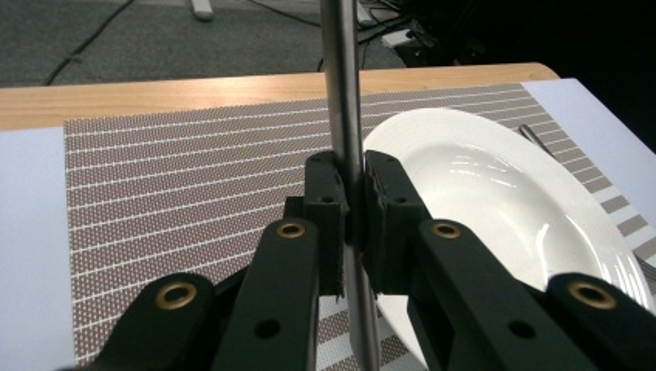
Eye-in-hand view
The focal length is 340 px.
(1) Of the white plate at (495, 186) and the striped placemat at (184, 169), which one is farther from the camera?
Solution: The farther one is the white plate.
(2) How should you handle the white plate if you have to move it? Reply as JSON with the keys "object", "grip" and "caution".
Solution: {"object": "white plate", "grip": "hold it gently by the rim and keep it level", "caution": "it looks glossy and may be slippery or breakable, so set it down softly"}
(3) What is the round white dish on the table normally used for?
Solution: It is normally used for serving and eating food.
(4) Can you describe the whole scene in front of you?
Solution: My dark gripper is holding a slim metal object upright over a table. Below it are a striped woven mat and a glossy white plate, with more metal cutlery partly visible at the plate's right side. Beyond the table's wooden edge there is a grey floor with some dark cables on it.
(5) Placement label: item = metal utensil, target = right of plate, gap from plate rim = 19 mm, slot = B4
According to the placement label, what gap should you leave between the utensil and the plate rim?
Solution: A gap of 19 mm.
